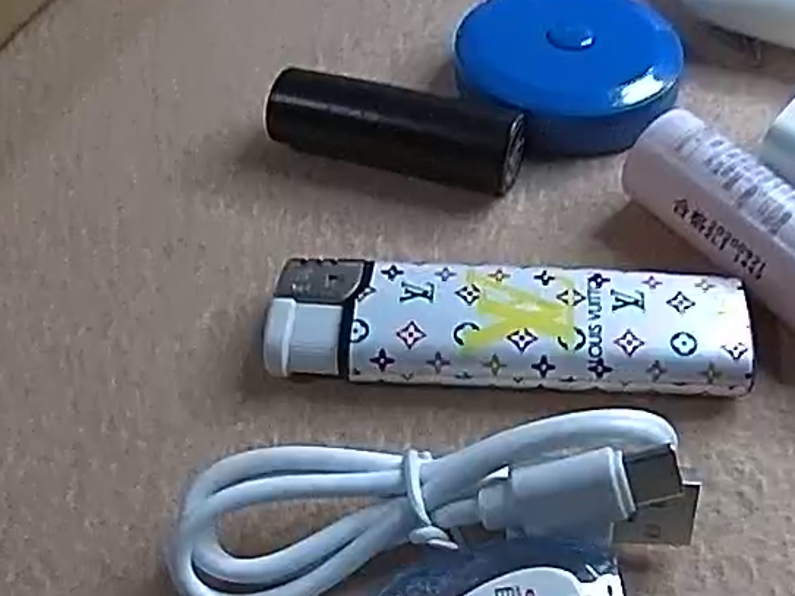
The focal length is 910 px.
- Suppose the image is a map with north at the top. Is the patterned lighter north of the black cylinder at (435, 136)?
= no
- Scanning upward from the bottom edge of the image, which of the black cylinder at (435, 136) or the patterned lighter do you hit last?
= the black cylinder
